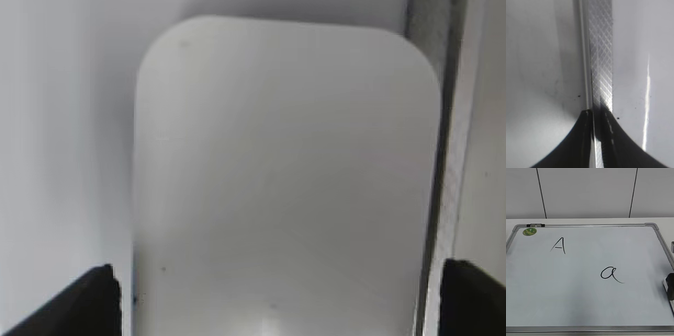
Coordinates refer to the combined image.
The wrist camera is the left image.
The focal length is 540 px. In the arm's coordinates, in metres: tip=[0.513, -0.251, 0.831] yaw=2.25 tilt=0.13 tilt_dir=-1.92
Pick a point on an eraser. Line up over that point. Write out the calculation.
Eraser: pixel (280, 195)
Where the gripper would land: (276, 298)
Error right in the image ~ 0.000 m
Error up in the image ~ 0.024 m
Image right, in the arm's axes = (cos(yaw), sin(yaw)) = (cos(2.25), sin(2.25)) = (-0.628, 0.778)
Image up, in the arm's axes = (-sin(yaw), cos(yaw)) = (-0.778, -0.628)
Move = error right * image right + error up * image up = 0.000 * (-0.628, 0.778) + 0.024 * (-0.778, -0.628) = (-0.019, -0.015) m
New position = tip + move = (0.513, -0.251) + (-0.019, -0.015) = (0.494, -0.266) m
Length of the move = sqrt((-0.019)**2 + (-0.015)**2) = 0.024 m
Lined up before moving (within 0.02 m)? 0.024 >= 0.02, so no
